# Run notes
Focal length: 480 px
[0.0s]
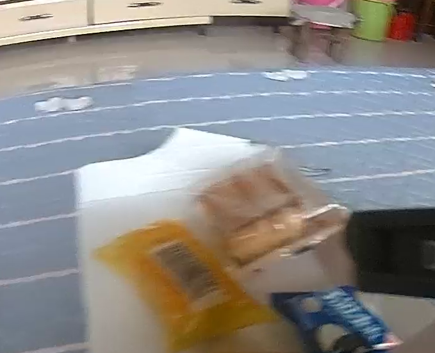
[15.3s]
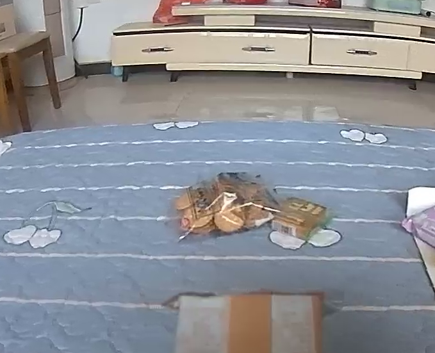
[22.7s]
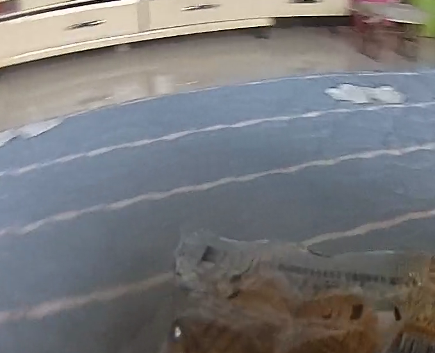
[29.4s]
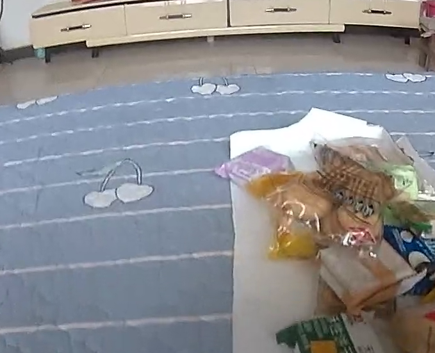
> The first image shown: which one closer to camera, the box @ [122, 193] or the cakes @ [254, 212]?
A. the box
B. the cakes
B
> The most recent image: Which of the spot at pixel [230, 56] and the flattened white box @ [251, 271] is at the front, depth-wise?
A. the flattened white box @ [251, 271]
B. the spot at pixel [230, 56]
A
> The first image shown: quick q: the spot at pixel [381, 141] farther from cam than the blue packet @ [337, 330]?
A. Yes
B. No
A
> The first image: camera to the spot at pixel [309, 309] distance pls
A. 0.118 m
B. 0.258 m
B
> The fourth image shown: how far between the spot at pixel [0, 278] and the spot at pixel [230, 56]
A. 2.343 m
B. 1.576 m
A
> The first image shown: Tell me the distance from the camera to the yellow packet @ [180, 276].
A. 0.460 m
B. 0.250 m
B
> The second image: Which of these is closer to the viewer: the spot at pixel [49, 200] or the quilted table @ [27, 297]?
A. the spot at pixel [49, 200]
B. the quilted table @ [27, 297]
B
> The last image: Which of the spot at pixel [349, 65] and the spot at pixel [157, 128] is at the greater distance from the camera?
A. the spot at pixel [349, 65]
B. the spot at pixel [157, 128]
A
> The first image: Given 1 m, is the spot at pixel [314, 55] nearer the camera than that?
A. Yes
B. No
B
